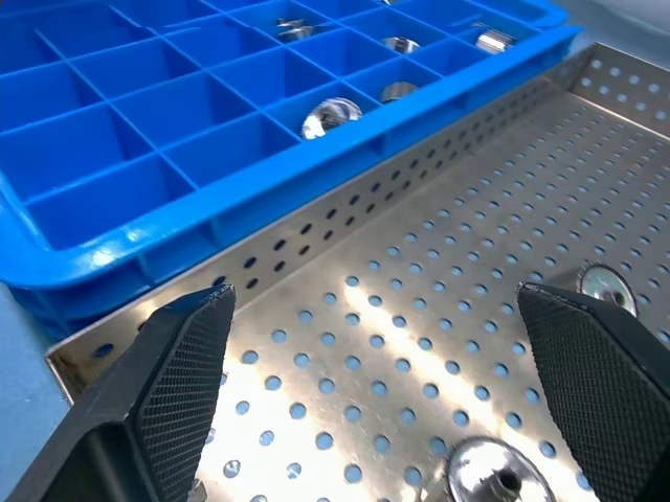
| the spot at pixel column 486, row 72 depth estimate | 249 mm |
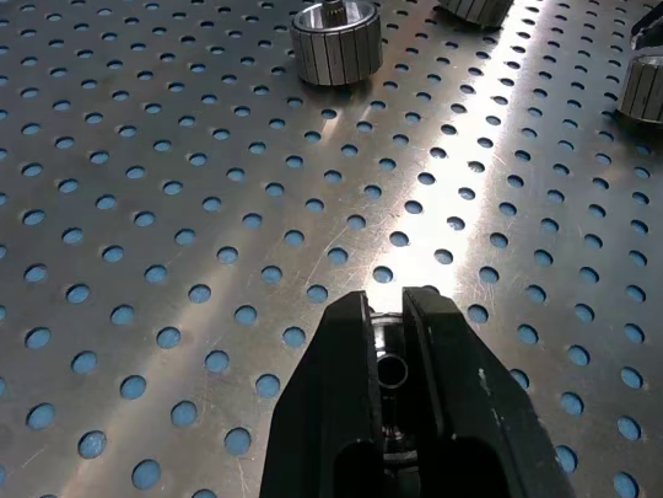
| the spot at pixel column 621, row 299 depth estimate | 153 mm |
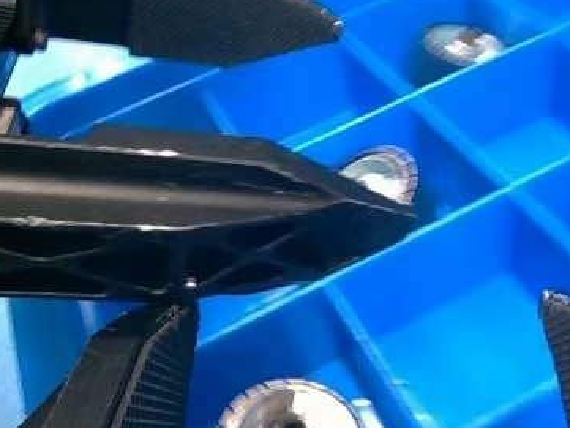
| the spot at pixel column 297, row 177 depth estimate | 92 mm |
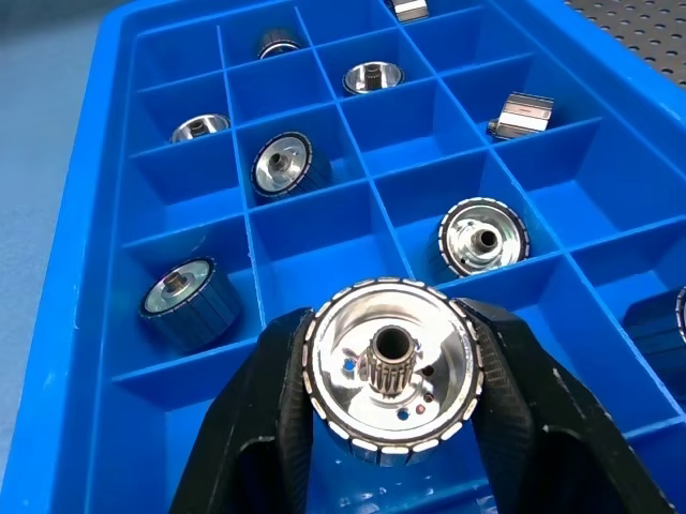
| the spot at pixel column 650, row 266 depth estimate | 162 mm |
